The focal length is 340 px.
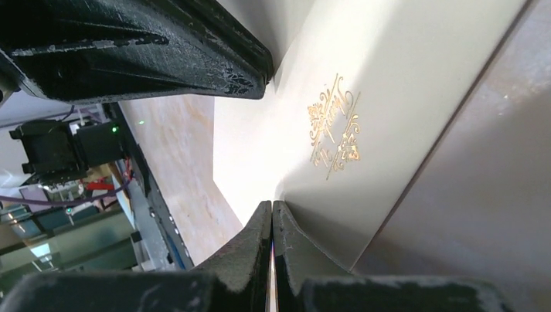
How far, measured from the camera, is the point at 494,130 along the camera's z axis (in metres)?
0.063

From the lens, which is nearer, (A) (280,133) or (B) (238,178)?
(A) (280,133)

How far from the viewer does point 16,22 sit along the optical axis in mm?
104

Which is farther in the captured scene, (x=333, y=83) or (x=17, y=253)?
(x=17, y=253)

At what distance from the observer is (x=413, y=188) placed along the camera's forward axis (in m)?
0.085

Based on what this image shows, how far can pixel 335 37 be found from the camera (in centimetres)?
9.2

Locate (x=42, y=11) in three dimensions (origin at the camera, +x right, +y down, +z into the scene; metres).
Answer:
(-0.073, -0.046, 0.106)

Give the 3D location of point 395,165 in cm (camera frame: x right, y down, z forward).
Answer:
(3.2, 0.3, 8.7)

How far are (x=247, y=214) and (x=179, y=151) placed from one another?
122 millimetres

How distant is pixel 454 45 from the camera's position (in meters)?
0.065

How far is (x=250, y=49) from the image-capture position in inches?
4.33

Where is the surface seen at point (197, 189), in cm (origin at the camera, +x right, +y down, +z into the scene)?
(-6.4, 2.8, 27.6)

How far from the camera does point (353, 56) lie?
0.088 meters

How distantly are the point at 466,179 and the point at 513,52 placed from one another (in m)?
0.028

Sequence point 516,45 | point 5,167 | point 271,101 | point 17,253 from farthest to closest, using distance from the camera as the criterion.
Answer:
point 17,253 > point 5,167 > point 271,101 > point 516,45

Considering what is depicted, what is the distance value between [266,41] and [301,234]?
69 millimetres

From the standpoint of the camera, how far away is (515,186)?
0.063m

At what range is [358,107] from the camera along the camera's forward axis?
0.092m

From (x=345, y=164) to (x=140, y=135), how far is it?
401mm

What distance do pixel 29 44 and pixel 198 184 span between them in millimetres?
173

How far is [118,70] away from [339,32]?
0.082 meters

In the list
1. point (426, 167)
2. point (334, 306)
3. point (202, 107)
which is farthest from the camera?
point (202, 107)
